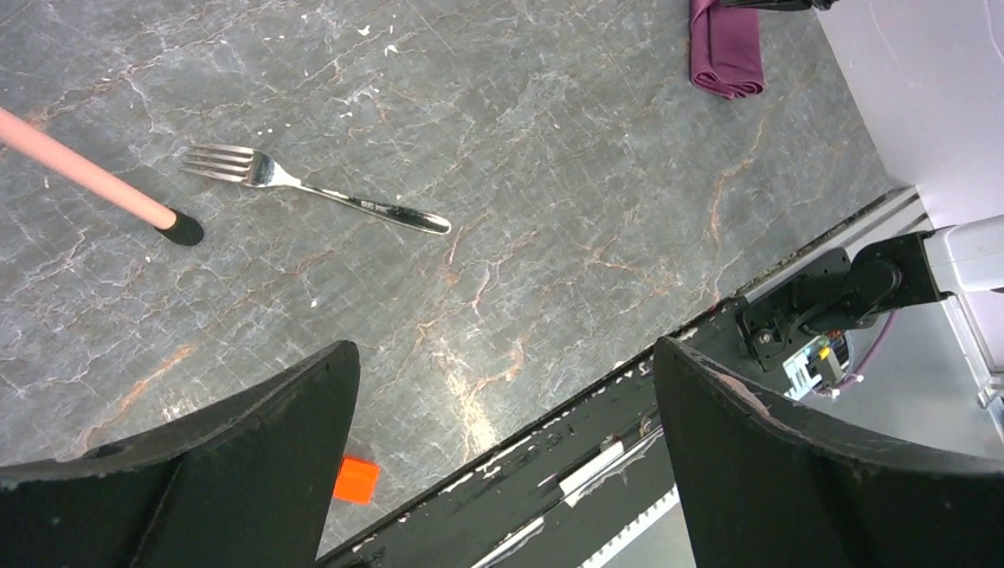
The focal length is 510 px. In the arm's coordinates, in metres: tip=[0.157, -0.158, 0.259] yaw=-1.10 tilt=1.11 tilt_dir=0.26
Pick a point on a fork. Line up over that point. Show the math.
Fork: pixel (238, 165)
Going straight down, the gripper lands at: (376, 371)
Gap right in the image ≈ -0.101 m
Gap up in the image ≈ 0.139 m
Image right, in the arm's axes = (cos(yaw), sin(yaw)) = (cos(-1.10), sin(-1.10)) = (0.454, -0.891)
Image up, in the arm's axes = (-sin(yaw), cos(yaw)) = (0.891, 0.454)
Move = gap right · image right + gap up · image up = -0.101 · (0.454, -0.891) + 0.139 · (0.891, 0.454) = (0.078, 0.153) m
New position = tip + move = (0.157, -0.158) + (0.078, 0.153) = (0.235, -0.005) m
Distance to move = √(0.078² + 0.153²) = 0.172 m
Lined up already (within 0.02 m)? 0.172 ≥ 0.02, so no
